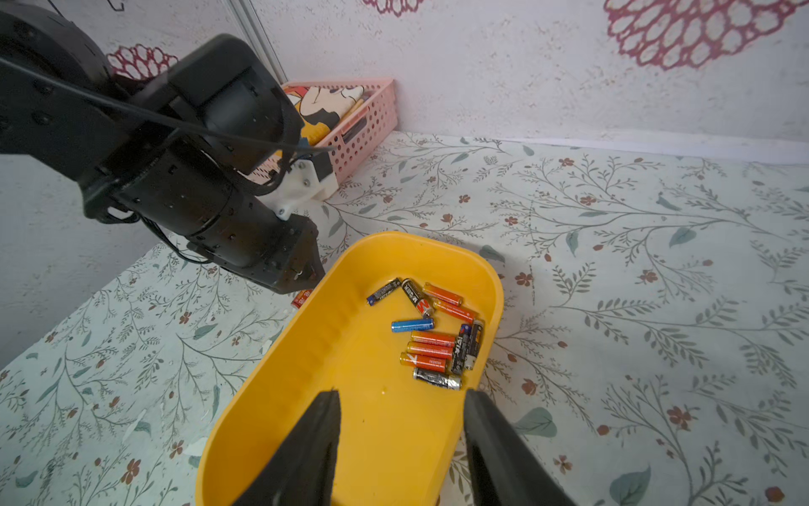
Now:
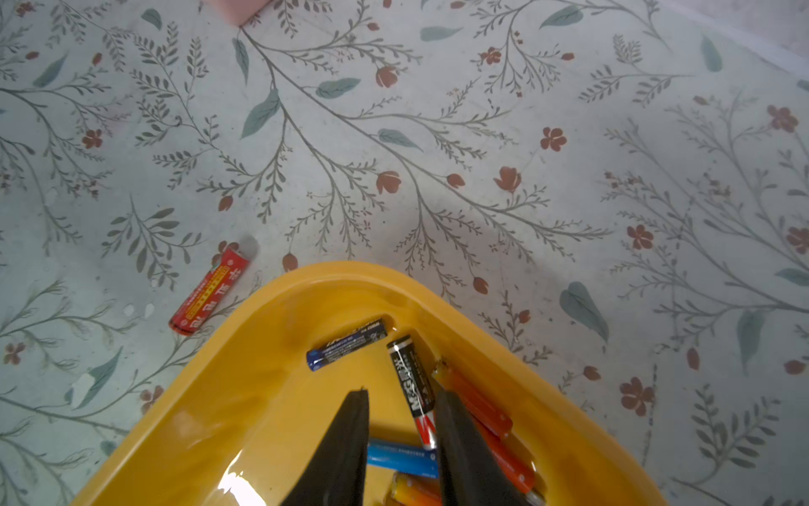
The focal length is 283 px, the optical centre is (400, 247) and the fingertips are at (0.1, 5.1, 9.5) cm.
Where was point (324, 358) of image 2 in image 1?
[375, 298]
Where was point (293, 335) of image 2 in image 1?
[360, 285]
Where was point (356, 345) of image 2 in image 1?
[388, 289]
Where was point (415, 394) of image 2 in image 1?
[414, 295]
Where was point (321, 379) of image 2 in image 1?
[375, 310]
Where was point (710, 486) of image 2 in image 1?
[569, 304]
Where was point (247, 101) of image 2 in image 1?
[329, 224]
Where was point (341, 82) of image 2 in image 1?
[368, 207]
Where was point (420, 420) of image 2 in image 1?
[418, 304]
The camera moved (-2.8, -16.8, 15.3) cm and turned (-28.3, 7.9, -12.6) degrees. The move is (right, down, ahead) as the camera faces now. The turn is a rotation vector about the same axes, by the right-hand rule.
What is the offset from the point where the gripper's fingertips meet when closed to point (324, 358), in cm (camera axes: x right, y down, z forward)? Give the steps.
Match in image 1: (375, 298)
Lens distortion: small
Without the rotation = (375, 298) rotated by (28.3, -7.9, 12.6) degrees = (338, 143)
Shift in y = 143 − 358 = -215 px
Pixels from centre = 143 − 247 = -104 px
Depth = (focal length × move down − pixels from centre × move ahead) ÷ shift = (283 × (-16.8) − (-104) × 15.3) ÷ (-215) = (-4754.4 − (-1591.2)) ÷ (-215) = -3163.2 ÷ (-215) = 14.7 cm
Right of the camera ≈ -4.0 cm
Down from the camera ≈ 5.4 cm
From the fingertips = (right, down, depth) − fingertips = (-4.0, 5.4, 14.7) − (0.1, 5.1, 9.5) = (-4.1, 0.3, 5.2) cm
Is that point where the fingertips would close? no
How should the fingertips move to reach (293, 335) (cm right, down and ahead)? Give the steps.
Match in image 1: (360, 285)
Lens distortion: small
Without the rotation = (360, 285) rotated by (28.3, -7.9, 12.6) degrees = (323, 124)
Shift in y = 124 − 335 = -211 px
Pixels from centre = 124 − 247 = -123 px
Depth = (focal length × move down − pixels from centre × move ahead) ÷ shift = (283 × (-16.8) − (-123) × 15.3) ÷ (-211) = (-4754.4 − (-1881.9)) ÷ (-211) = -2872.5 ÷ (-211) = 13.6 cm
Right of the camera ≈ -5.2 cm
Down from the camera ≈ 3.9 cm
From the fingertips = (right, down, depth) − fingertips = (-5.2, 3.9, 13.6) − (0.1, 5.1, 9.5) = (-5.3, -1.2, 4.1) cm
Is that point where the fingertips would close? no
